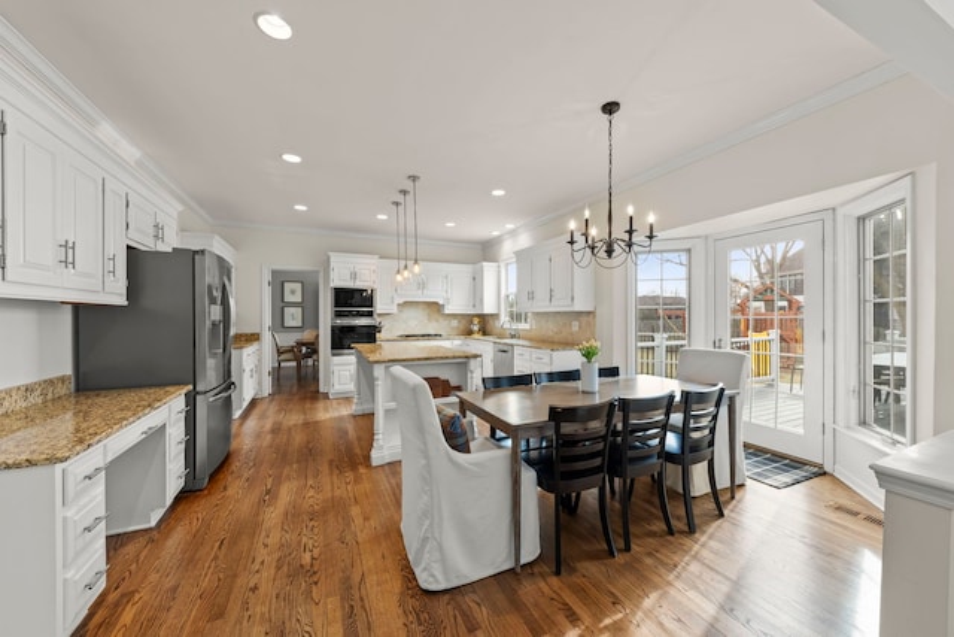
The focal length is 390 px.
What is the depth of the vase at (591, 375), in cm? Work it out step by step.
Endpoints: (589, 361), (589, 393)
True size: about 21.7 cm
Size in pixels = 393 - 361 = 32 px
Distance from the camera = focal length * true size / size in pixels = 390 * 21.7 / 32 = 264.5 cm
